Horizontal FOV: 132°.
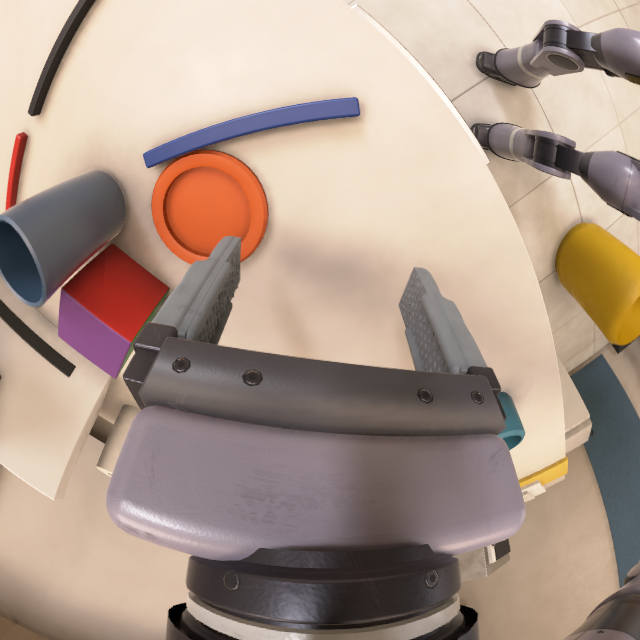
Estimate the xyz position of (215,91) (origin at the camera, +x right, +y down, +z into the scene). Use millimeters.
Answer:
(-63, -138, 119)

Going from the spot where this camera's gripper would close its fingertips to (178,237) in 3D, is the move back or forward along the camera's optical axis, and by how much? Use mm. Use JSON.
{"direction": "forward", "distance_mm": 34}

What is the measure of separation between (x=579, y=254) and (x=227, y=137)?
4.658 feet

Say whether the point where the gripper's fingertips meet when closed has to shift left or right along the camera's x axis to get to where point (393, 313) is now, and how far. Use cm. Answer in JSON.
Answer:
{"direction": "right", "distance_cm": 5.8}

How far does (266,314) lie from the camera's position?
231mm

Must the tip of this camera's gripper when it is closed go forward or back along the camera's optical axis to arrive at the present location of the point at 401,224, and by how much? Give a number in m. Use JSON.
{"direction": "forward", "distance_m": 0.024}

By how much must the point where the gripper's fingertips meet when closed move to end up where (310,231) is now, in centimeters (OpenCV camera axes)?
(-1.0, -3.4, 3.1)

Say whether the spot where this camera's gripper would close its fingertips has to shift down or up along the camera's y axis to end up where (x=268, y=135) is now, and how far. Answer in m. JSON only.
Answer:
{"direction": "up", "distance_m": 0.085}

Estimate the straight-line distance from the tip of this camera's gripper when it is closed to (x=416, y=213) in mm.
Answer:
78

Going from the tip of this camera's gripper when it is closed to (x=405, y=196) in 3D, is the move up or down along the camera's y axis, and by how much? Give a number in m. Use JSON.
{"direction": "up", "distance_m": 0.054}

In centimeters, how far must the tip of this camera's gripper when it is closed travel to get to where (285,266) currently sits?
5.9

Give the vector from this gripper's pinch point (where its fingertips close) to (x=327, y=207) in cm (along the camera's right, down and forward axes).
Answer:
(0.2, -4.7, 1.9)

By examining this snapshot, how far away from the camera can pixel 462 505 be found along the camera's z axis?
43mm

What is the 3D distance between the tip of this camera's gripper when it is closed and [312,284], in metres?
0.060

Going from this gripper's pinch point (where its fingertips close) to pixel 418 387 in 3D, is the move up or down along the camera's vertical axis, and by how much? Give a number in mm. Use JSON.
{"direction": "down", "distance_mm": 44}

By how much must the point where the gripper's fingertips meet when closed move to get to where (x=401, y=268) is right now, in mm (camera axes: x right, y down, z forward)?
(57, -12, 46)

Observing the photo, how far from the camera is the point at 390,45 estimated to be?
0.098 m

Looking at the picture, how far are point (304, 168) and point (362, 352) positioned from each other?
16.9 cm

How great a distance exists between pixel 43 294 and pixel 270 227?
15.6 centimetres

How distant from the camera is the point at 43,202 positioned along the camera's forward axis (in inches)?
3.62
